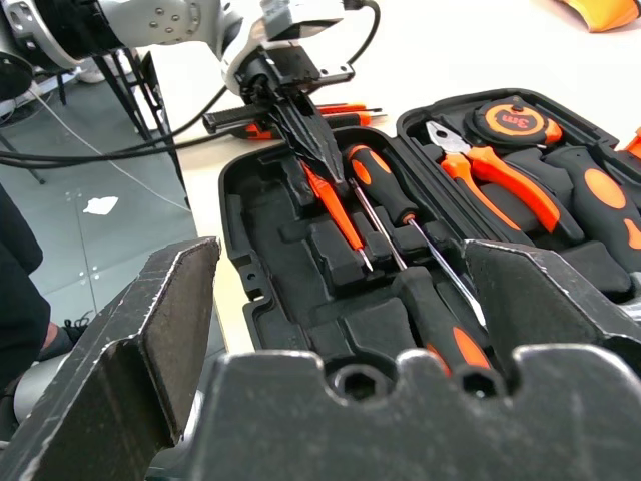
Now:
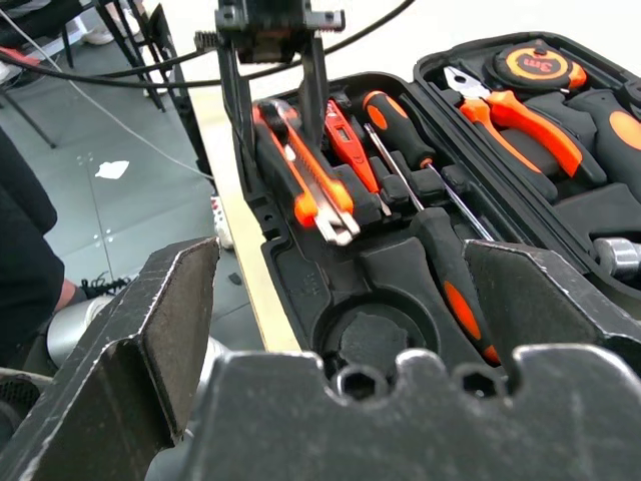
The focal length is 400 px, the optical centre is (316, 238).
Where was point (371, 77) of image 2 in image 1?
[354, 132]
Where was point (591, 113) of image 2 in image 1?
[567, 170]
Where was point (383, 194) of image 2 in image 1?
[366, 252]
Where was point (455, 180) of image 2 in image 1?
[436, 237]
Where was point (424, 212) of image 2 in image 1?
[406, 272]
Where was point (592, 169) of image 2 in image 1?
[570, 227]
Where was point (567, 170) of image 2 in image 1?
[546, 227]
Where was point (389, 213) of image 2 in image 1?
[371, 270]
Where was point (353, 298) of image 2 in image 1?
[335, 361]
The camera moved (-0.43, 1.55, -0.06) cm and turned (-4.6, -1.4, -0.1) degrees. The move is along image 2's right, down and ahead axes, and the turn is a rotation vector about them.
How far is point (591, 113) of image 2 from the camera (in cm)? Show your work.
Same point in image 1: (567, 170)
Lens distortion: small
With the camera's turn undone = (567, 170) rotated by (4.6, 1.4, 0.1) degrees = (586, 136)
Parallax in y = 136 - 113 = 23 px
Pixels from centre = 136 - 238 = -102 px
Depth = (focal length · move down - pixels from centre · move ahead) / parallax = (400 · 1.55 - (-102) · (-0.06)) / 23 = (620 - 6.12) / 23 = 613.88 / 23 = 26.7 cm
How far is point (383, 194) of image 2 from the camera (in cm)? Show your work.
Same point in image 1: (366, 252)
Lens distortion: small
With the camera's turn undone = (366, 252) rotated by (4.6, 1.4, 0.1) degrees = (376, 220)
Parallax in y = 220 - 194 = 26 px
Pixels from centre = 220 - 238 = -18 px
Depth = (focal length · move down - pixels from centre · move ahead) / parallax = (400 · 1.55 - (-18) · (-0.06)) / 26 = (620 - 1.08) / 26 = 618.92 / 26 = 23.8 cm
